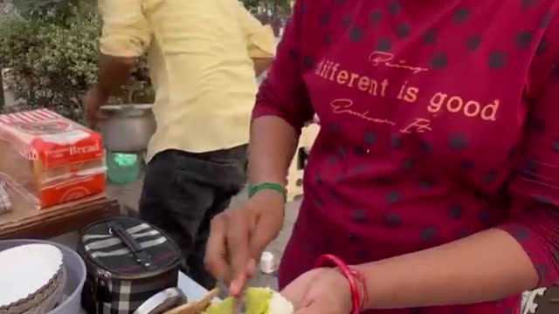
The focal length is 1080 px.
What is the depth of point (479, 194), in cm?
212.3
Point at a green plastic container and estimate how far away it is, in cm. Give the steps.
Location: (122, 167)
Endpoints: (106, 165), (140, 170)
Size in the image = √((140 - 106)² + (170 - 165)²) = 34 px
True size ≈ 13.0 cm
Depth = focal length · true size / size in the image = 1080 · 13.0 / 34 = 412.9 cm
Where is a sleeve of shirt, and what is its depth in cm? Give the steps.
Location: (256, 35)
Endpoints: (239, 4), (269, 57)
Size in the image = √((269 - 239)² + (57 - 4)²) = 61 px
True size ≈ 19.2 cm
Depth = focal length · true size / size in the image = 1080 · 19.2 / 61 = 339.9 cm
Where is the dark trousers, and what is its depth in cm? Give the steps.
Location: (190, 199)
Endpoints: (182, 269), (201, 153)
Size in the image = √((201 - 182)² + (269 - 153)²) = 118 px
True size ≈ 35.4 cm
Depth = focal length · true size / size in the image = 1080 · 35.4 / 118 = 324.0 cm
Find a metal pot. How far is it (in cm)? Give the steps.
Location: (127, 127)
Endpoints: (101, 133), (155, 120)
Size in the image = √((155 - 101)² + (133 - 120)²) = 56 px
True size ≈ 18.3 cm
Depth = focal length · true size / size in the image = 1080 · 18.3 / 56 = 352.9 cm
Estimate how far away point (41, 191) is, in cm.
254.3
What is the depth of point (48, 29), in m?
4.04
